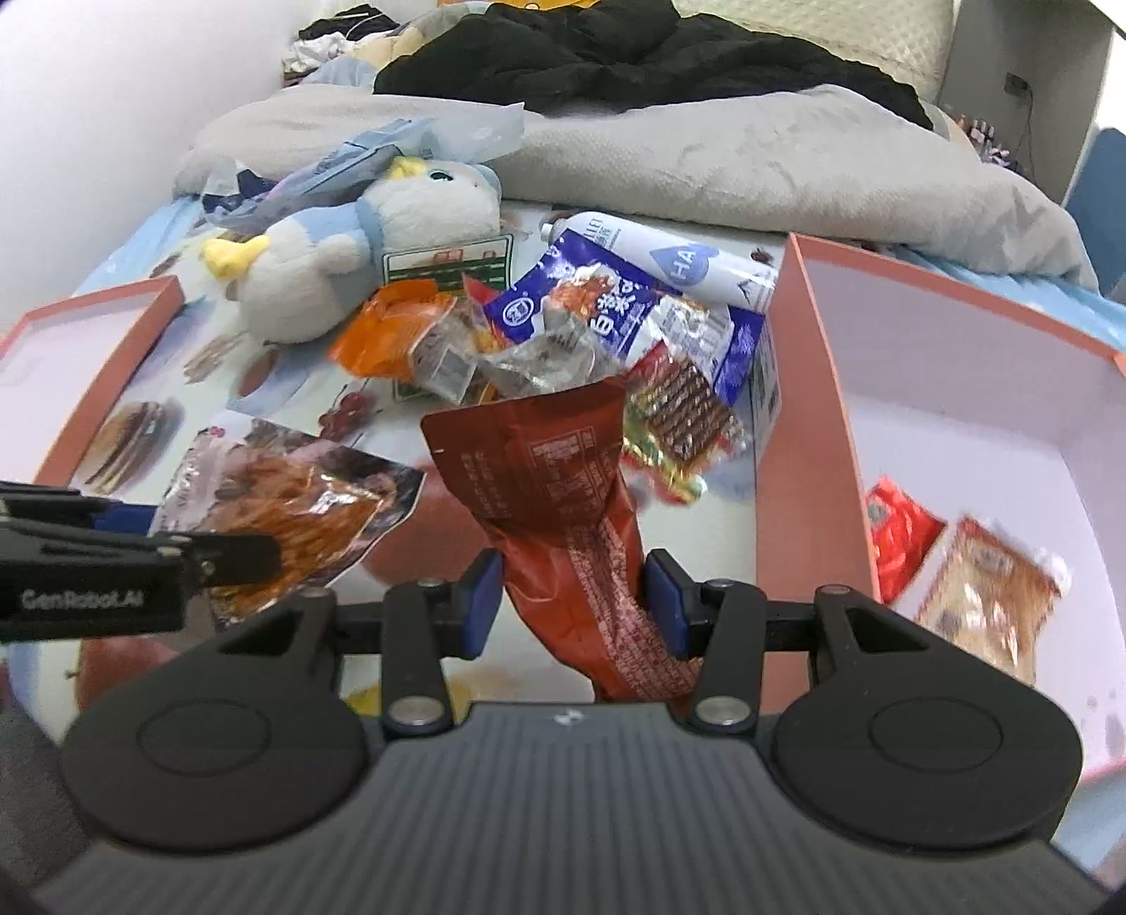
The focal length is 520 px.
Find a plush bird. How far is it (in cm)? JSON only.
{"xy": [314, 264], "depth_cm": 31.6}
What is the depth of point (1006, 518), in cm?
28.2
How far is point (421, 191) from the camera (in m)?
0.35
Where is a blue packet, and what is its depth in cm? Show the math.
Pixel: (627, 306)
Edges: (521, 277), (747, 377)
Apparent size = √((747 - 521)² + (377 - 277)²) = 247 px
Real size ≈ 18.2 cm
Depth = focal length × real size / apparent size = 520 × 18.2 / 247 = 38.3 cm
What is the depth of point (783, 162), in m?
0.48
